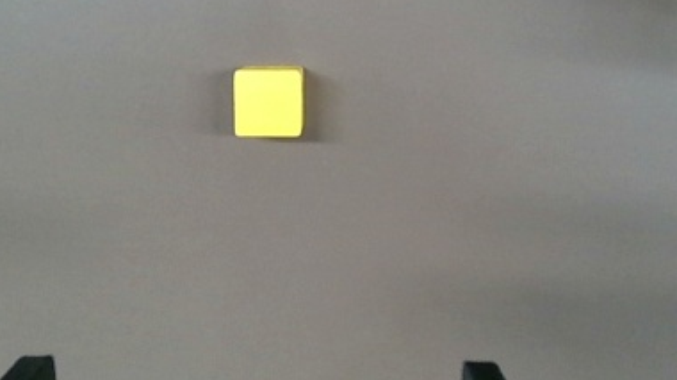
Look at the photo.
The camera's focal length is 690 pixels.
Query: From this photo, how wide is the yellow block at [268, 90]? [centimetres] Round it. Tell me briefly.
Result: It measures about 5 centimeters.
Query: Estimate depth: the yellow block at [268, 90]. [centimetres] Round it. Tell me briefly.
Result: Maybe 51 centimeters.
